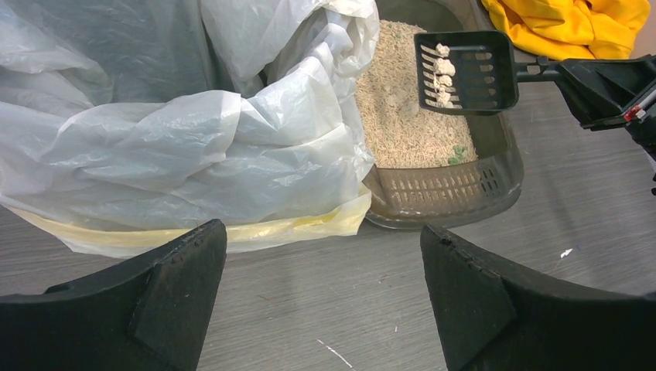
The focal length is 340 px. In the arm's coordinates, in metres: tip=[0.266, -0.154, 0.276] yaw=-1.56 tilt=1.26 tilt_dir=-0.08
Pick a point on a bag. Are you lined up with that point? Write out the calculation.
Bag: at (142, 151)
Going straight down, the gripper lands at: (265, 284)
Offset right in the image ~ -0.080 m
Offset up in the image ~ 0.029 m
Image right, in the arm's axes = (cos(yaw), sin(yaw)) = (cos(-1.56), sin(-1.56)) = (0.011, -1.000)
Image up, in the arm's axes = (-sin(yaw), cos(yaw)) = (1.000, 0.011)
Move = offset right * image right + offset up * image up = -0.080 * (0.011, -1.000) + 0.029 * (1.000, 0.011) = (0.028, 0.080) m
New position = tip + move = (0.266, -0.154) + (0.028, 0.080) = (0.294, -0.074) m
Distance to move = sqrt(0.028**2 + 0.080**2) = 0.085 m
Lined up (within 0.02 m)? 0.085 >= 0.02, so no
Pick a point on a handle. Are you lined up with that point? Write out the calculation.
Handle: at (548, 73)
Going straight down, the gripper lands at: (265, 284)
Offset right in the image ~ 0.282 m
Offset up in the image ~ 0.219 m
Image right, in the arm's axes = (cos(yaw), sin(yaw)) = (cos(-1.56), sin(-1.56)) = (0.011, -1.000)
Image up, in the arm's axes = (-sin(yaw), cos(yaw)) = (1.000, 0.011)
Move = offset right * image right + offset up * image up = 0.282 * (0.011, -1.000) + 0.219 * (1.000, 0.011) = (0.222, -0.280) m
New position = tip + move = (0.266, -0.154) + (0.222, -0.280) = (0.488, -0.434) m
Distance to move = sqrt(0.222**2 + (-0.280)**2) = 0.357 m
Lined up (within 0.02 m)? 0.357 >= 0.02, so no
